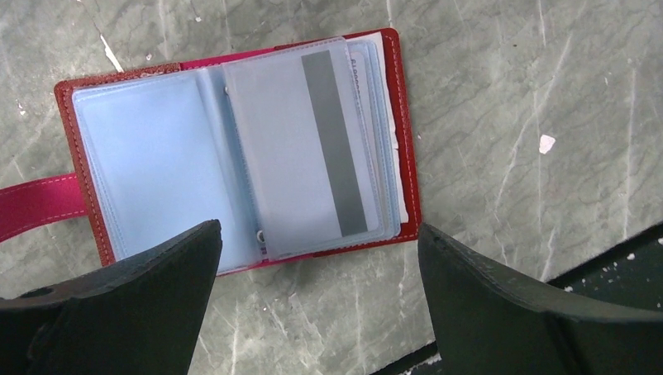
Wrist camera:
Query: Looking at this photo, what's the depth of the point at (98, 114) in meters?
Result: 0.158
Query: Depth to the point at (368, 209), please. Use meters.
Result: 0.171
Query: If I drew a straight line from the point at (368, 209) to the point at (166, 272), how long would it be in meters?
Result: 0.096
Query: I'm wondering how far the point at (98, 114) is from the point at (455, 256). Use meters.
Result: 0.159
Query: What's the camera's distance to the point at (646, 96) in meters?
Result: 0.186
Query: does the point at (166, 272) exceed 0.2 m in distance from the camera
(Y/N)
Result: N
